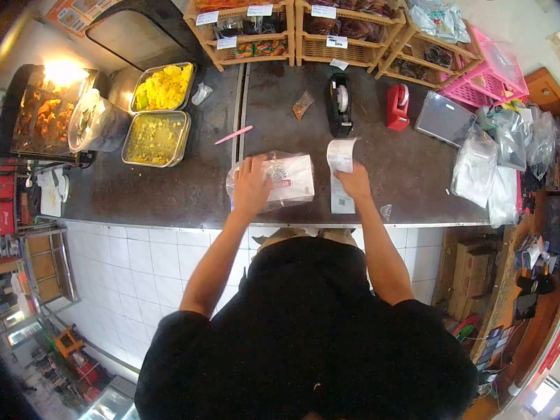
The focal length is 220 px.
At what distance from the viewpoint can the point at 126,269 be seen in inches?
63.24

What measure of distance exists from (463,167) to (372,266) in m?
0.64

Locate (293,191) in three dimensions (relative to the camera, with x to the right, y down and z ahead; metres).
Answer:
(0.034, -0.048, 0.566)

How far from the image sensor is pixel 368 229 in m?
0.47

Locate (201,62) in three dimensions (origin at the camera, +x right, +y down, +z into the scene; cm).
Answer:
(-32.5, -58.3, 67.1)

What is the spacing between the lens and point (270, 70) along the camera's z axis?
0.67 meters

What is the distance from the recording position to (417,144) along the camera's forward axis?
65.7cm

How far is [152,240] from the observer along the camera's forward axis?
1610mm

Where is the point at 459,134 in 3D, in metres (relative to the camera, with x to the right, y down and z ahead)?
(0.706, -0.304, 0.595)

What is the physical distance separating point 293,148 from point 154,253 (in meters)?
1.58

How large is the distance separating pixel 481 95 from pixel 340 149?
91.0 centimetres

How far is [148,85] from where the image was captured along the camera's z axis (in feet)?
2.12

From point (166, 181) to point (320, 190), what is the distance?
1.835 ft

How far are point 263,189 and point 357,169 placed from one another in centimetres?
24.9

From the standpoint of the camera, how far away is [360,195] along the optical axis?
50.9cm

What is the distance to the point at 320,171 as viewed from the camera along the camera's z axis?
691mm

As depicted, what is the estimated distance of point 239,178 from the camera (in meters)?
0.51

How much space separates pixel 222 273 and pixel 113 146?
0.76 meters
